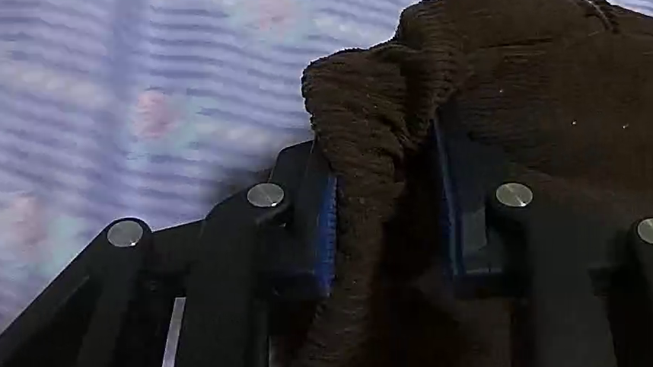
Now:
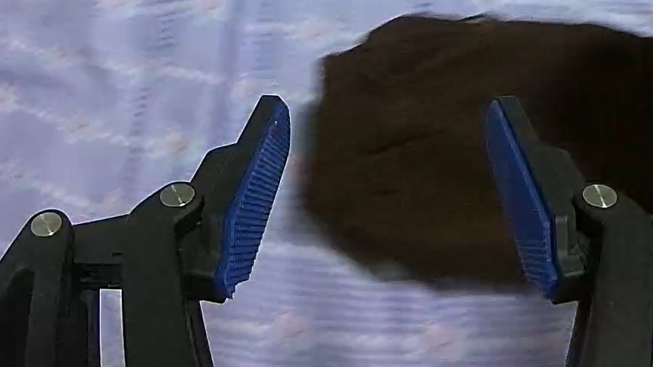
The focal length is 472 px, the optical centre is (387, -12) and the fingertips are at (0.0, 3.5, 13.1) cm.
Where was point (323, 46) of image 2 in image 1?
[290, 41]
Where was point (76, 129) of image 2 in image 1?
out of view
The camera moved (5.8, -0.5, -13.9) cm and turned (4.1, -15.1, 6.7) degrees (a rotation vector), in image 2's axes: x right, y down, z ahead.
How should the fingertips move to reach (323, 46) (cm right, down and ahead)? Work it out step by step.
In image 1: (290, 41)
Lens distortion: small
Corrected for the turn = (290, 41) rotated by (-4.1, 15.1, -6.7) degrees = (424, 78)
Disparity in x = 424 - 323 = 101 px
Pixels from centre = 424 - 387 = 37 px
Depth = (focal length × move right - pixels from centre × move ahead) / disparity = (472 × 5.8 - 37 × (-13.9)) / 101 = (2737.6 - (-514.3)) / 101 = 3251.9 / 101 = 32.2 cm
Right of the camera = (x - centre x) × depth / focal length = (323 - 387) × 32.2 / 472 = -4.4 cm
Down from the camera = (y - centre y) × depth / focal length = (46 - (-12)) × 32.2 / 472 = 4.0 cm
Offset = (right, down, depth) - fingertips = (-4.4, 4.0, 32.2) - (0.0, 3.5, 13.1) = (-4.4, 0.5, 19.1) cm
Is that point where the fingertips would close? no
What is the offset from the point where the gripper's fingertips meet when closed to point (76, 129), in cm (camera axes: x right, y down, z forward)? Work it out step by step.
In image 1: out of view, so can't triangulate
Depth ≈ 25.4 cm
Right of the camera ≈ -20.7 cm
Down from the camera ≈ 9.4 cm
Offset = (right, down, depth) - fingertips = (-20.7, 9.4, 25.4) - (0.0, 3.5, 13.1) = (-20.7, 5.9, 12.3) cm
Is that point where the fingertips would close? no
